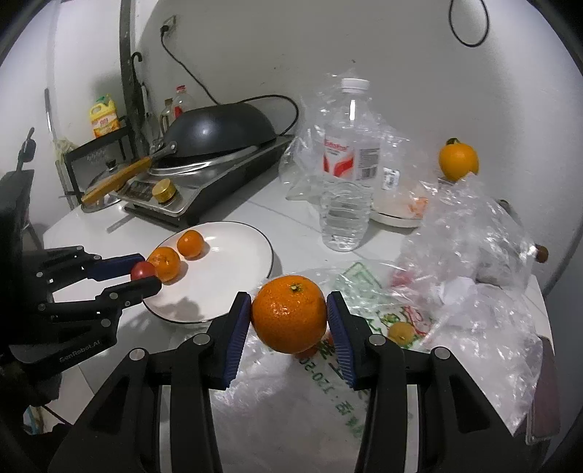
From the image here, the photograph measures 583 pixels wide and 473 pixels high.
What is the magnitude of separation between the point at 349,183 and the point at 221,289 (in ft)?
0.64

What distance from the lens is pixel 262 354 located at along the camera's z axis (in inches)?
7.67

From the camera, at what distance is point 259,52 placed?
19.17 inches

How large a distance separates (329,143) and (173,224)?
0.32 meters

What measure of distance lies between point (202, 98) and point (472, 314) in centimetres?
91.9

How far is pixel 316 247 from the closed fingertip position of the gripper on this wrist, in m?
0.20

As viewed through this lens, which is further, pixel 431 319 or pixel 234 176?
pixel 234 176

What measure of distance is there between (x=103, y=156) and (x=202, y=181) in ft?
3.39

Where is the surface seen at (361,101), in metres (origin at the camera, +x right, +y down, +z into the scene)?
(0.081, -0.152, 0.207)

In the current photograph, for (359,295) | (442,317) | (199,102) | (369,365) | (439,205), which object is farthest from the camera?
(199,102)

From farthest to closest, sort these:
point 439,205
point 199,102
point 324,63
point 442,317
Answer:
1. point 199,102
2. point 324,63
3. point 439,205
4. point 442,317

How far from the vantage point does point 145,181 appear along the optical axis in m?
0.39

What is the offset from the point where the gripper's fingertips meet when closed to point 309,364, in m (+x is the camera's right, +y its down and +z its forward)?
(0.019, 0.081, 0.056)

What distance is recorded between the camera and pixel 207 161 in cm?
39.1

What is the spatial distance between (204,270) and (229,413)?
0.18m

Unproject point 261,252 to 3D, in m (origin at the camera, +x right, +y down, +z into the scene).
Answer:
(-0.034, 0.019, 0.281)

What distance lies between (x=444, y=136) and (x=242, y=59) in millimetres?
611

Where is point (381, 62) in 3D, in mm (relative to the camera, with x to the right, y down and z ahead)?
(221, -415, 376)

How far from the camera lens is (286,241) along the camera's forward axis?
33.5cm

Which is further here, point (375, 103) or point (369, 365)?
point (375, 103)

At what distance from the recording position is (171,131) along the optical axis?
433 millimetres

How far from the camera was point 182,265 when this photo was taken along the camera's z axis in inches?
11.32

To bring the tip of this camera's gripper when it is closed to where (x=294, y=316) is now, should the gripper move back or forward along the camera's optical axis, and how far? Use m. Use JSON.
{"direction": "back", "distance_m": 0.025}

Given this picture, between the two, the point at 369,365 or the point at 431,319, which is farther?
the point at 431,319

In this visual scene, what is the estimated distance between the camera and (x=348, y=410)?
14.4cm

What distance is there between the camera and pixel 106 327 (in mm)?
97

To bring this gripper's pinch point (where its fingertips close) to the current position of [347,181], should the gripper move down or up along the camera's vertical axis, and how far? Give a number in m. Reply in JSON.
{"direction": "up", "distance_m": 0.101}
